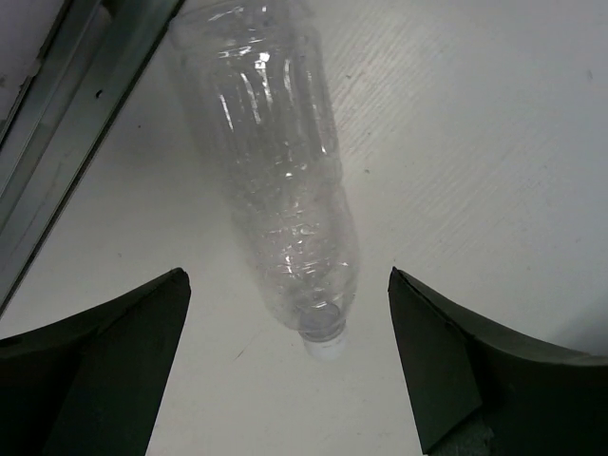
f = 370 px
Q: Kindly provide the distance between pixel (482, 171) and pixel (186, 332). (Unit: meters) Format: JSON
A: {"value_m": 0.236}
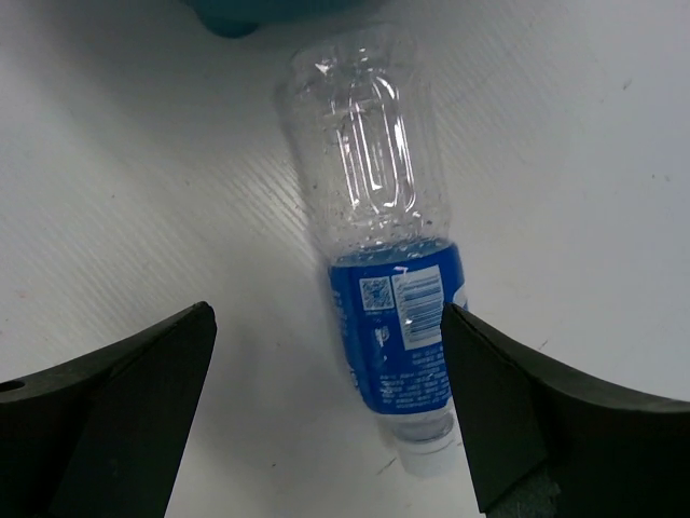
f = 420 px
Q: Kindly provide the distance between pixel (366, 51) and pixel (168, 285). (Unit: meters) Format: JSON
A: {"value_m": 0.164}
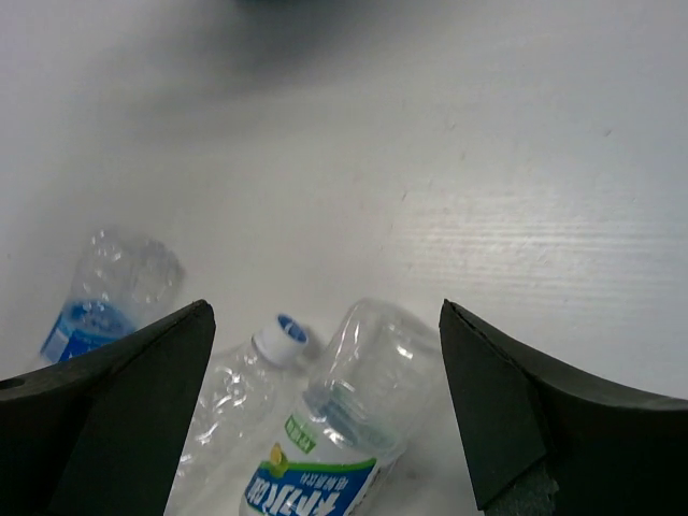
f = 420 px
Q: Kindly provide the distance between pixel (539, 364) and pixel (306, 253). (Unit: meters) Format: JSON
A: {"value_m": 0.239}
